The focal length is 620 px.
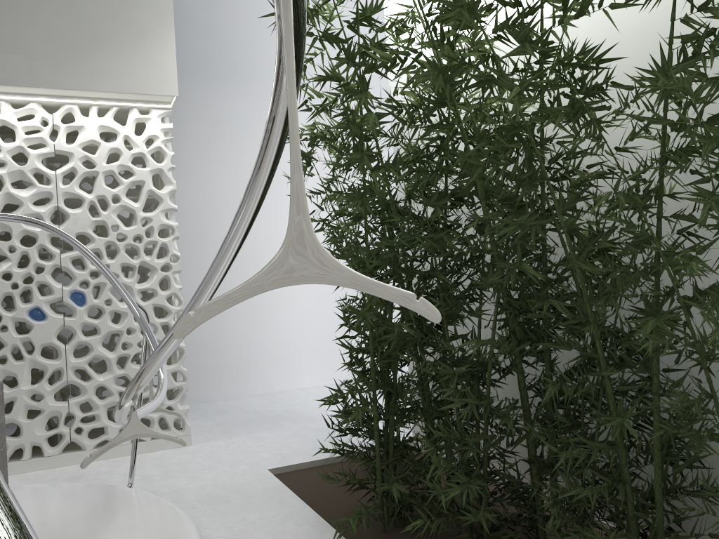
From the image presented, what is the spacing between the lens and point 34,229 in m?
5.27

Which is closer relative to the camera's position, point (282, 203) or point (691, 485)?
point (691, 485)

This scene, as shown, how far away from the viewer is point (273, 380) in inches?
330

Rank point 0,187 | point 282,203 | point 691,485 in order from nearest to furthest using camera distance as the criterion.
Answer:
1. point 691,485
2. point 0,187
3. point 282,203

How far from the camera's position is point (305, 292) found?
863 centimetres

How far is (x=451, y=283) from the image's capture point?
3330 mm

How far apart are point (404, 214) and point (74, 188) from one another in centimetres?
328

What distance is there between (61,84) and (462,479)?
436 cm

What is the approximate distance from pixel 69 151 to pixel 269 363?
3964 millimetres

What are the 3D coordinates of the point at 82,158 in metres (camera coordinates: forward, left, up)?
(5.47, 2.43, 0.97)

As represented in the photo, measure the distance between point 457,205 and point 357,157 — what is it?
78cm

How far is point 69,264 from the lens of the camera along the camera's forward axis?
17.6 feet

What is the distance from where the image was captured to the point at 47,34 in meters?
5.01

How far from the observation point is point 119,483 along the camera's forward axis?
15.3ft

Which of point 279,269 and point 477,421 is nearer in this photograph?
point 279,269

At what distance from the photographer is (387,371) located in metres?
3.60

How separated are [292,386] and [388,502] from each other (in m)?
5.09

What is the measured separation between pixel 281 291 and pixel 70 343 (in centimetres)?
346

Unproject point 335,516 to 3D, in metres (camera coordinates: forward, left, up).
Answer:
(3.85, 0.15, -1.53)

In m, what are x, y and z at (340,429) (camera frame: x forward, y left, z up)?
(3.64, 0.11, -0.93)

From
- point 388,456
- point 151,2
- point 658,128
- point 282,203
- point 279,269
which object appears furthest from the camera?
point 282,203

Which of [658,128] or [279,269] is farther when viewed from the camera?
[658,128]

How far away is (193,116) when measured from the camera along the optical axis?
8107mm
